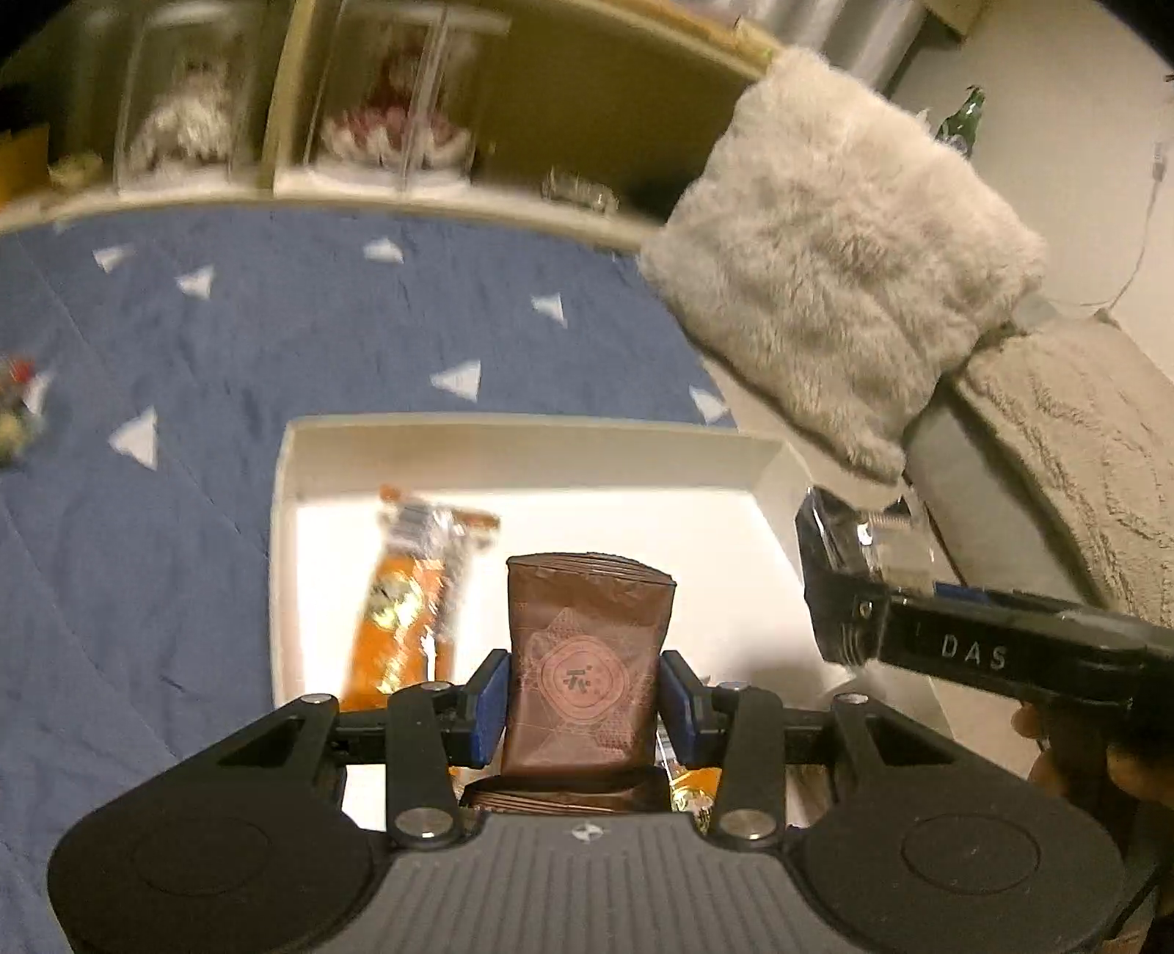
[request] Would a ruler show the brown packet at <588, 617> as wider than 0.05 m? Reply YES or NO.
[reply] NO
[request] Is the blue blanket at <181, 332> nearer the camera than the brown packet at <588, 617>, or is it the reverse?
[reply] The brown packet
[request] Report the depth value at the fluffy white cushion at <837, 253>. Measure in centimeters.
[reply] About 41.2 cm
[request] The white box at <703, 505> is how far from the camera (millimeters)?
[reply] About 375 mm
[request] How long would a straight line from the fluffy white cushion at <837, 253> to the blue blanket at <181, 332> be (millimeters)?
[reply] About 535 mm
